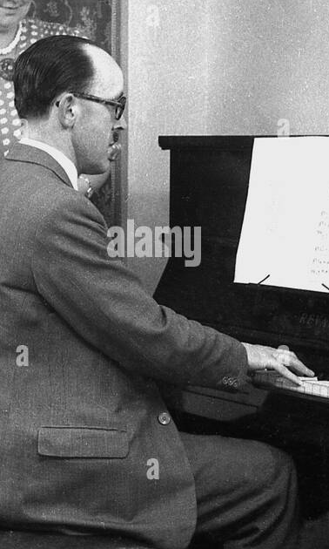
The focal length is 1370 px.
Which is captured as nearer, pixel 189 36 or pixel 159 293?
pixel 159 293

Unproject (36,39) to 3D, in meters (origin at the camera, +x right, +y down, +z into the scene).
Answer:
(-0.34, -0.63, 3.67)

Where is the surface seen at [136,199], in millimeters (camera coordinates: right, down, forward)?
(-88, -231, 4247)

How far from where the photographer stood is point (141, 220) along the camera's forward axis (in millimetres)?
4255

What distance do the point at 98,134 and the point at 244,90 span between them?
1.64m

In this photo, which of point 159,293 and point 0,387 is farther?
point 159,293

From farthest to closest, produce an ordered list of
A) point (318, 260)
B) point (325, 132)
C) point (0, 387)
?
point (325, 132) → point (318, 260) → point (0, 387)

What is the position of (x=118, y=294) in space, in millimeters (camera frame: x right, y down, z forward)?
(-83, 37, 2470)

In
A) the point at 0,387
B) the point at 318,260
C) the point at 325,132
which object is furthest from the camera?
the point at 325,132

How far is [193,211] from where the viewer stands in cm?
363

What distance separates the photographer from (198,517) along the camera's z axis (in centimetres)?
282

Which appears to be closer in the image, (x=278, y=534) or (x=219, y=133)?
(x=278, y=534)

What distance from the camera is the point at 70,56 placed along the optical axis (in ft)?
8.44

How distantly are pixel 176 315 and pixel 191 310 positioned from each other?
0.92m

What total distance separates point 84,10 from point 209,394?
1.43 metres

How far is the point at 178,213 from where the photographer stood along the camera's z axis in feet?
12.1

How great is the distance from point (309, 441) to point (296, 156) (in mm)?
728

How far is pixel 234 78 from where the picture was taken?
4221 mm

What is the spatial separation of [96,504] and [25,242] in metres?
0.51

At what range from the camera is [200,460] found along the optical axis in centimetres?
280

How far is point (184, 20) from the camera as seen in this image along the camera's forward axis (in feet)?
14.0

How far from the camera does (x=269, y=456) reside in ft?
9.32

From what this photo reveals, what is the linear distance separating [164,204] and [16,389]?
6.09ft
